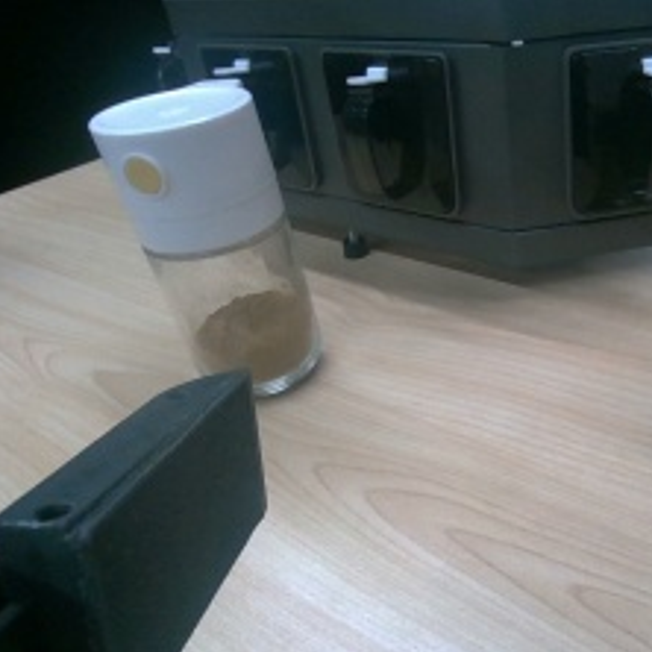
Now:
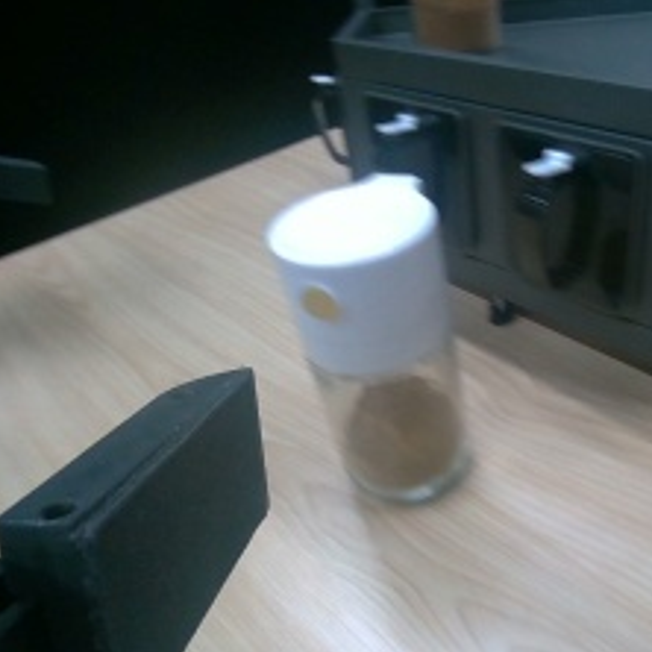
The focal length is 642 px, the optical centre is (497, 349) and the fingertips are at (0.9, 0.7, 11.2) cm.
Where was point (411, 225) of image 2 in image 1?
[229, 104]
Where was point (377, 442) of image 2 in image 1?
[227, 338]
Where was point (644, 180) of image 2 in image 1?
[450, 80]
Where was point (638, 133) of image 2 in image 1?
[440, 37]
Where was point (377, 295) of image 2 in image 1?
[200, 163]
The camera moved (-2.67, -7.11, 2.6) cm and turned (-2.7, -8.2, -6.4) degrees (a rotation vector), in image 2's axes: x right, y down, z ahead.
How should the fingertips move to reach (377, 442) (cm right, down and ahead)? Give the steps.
Match in image 1: (227, 338)
Lens distortion: small
Corrected for the turn = (227, 338) rotated by (2.7, 8.2, 6.4) degrees = (333, 285)
Shift in y = 285 - 442 = -157 px
Pixels from centre = 285 - 349 = -64 px
Depth = (focal length * move down - pixels from centre * move ahead) / shift = (642 * (-7.11) - (-64) * 2.6) / (-157) = (-4564.62 - (-166.4)) / (-157) = -4398.22 / (-157) = 28.0 cm
Right of the camera = (x - centre x) * depth / focal length = (377 - 497) * 28.0 / 642 = -5.2 cm
Down from the camera = (y - centre y) * depth / focal length = (442 - 349) * 28.0 / 642 = 4.1 cm
Offset = (right, down, depth) - fingertips = (-5.2, 4.1, 28.0) - (0.9, 0.7, 11.2) = (-6.1, 3.4, 16.8) cm
If I closed now, would that point be between the fingertips? no
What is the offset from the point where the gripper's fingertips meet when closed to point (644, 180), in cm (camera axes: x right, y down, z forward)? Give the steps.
Match in image 1: (450, 80)
Lens distortion: small
Corrected for the turn = (450, 80) rotated by (2.7, 8.2, 6.4) degrees = (575, 44)
Shift in y = 44 - 180 = -136 px
Pixels from centre = 44 - 349 = -305 px
Depth = (focal length * move down - pixels from centre * move ahead) / shift = (642 * (-7.11) - (-305) * 2.6) / (-136) = (-4564.62 - (-793)) / (-136) = -3771.62 / (-136) = 27.7 cm
Right of the camera = (x - centre x) * depth / focal length = (644 - 497) * 27.7 / 642 = 6.3 cm
Down from the camera = (y - centre y) * depth / focal length = (180 - 349) * 27.7 / 642 = -7.3 cm
Offset = (right, down, depth) - fingertips = (6.3, -7.3, 27.7) - (0.9, 0.7, 11.2) = (5.4, -8.0, 16.5) cm
If I closed now, would that point be between the fingertips? no
